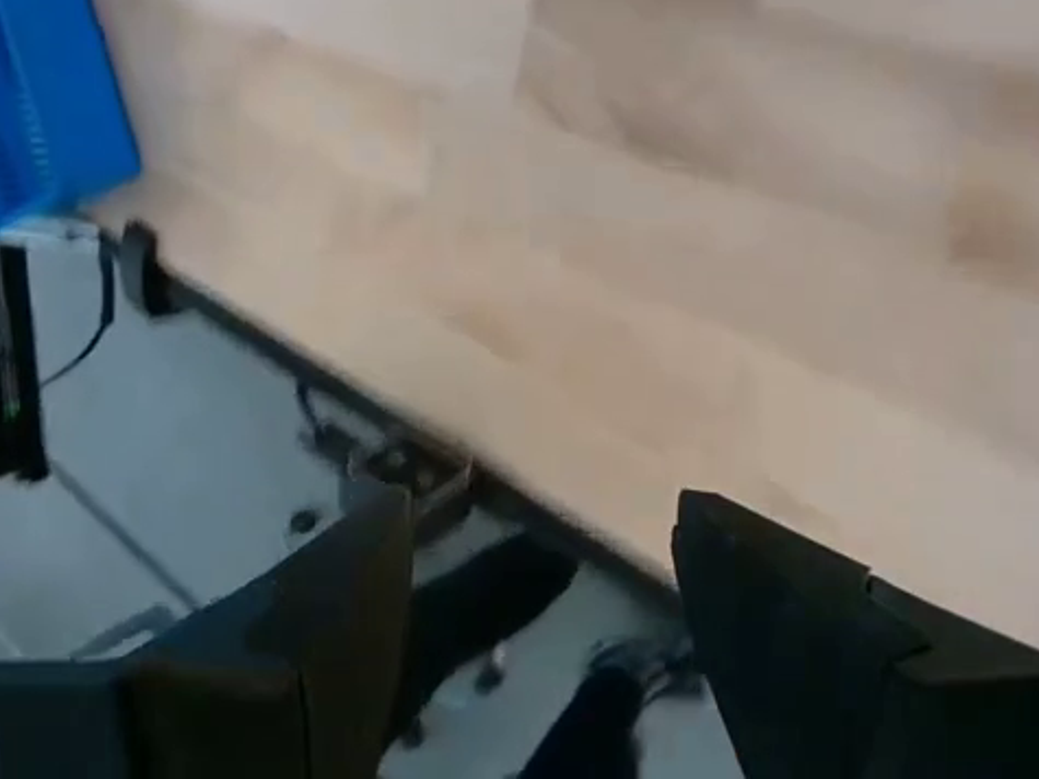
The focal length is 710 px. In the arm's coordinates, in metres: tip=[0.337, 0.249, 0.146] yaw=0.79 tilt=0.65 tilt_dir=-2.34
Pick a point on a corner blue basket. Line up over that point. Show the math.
Corner blue basket: at (12, 42)
Where the gripper would land: (815, 313)
Gap right in the image ≈ -0.402 m
Gap up in the image ≈ 0.099 m
Image right, in the arm's axes = (cos(yaw), sin(yaw)) = (cos(0.79), sin(0.79)) = (0.704, 0.710)
Image up, in the arm's axes = (-sin(yaw), cos(yaw)) = (-0.710, 0.704)
Move = gap right × image right + gap up × image up = -0.402 × (0.704, 0.710) + 0.099 × (-0.710, 0.704) = (-0.353, -0.216) m
Target = tip + move = (0.337, 0.249) + (-0.353, -0.216) = (-0.016, 0.033) m
Length of the move = √((-0.353)² + (-0.216)²) = 0.414 m
Lined up before moving (within 0.02 m)? 0.414 ≥ 0.02, so no
